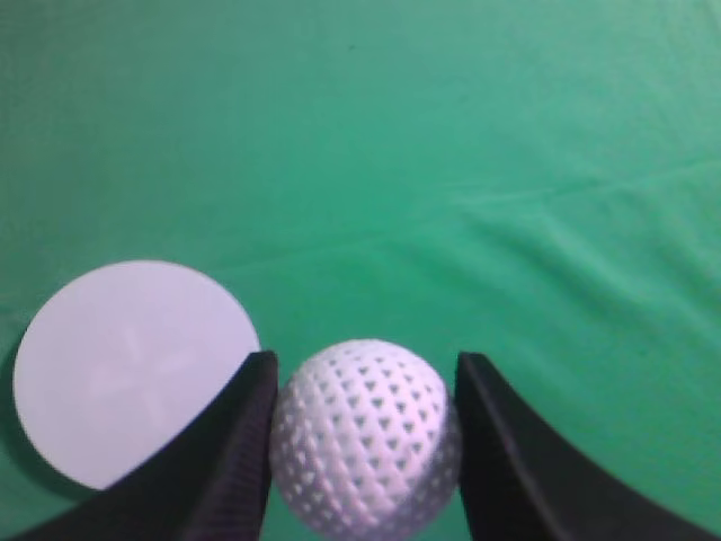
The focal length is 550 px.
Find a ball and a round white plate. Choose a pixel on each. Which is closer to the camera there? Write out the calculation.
Ball: at (366, 428), depth ≈ 10.0 cm
Round white plate: at (139, 343), depth ≈ 29.2 cm
Comparison: 10.0 < 29.2
Closer: ball
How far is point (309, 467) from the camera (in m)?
0.099
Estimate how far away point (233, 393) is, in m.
0.097
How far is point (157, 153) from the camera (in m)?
0.310
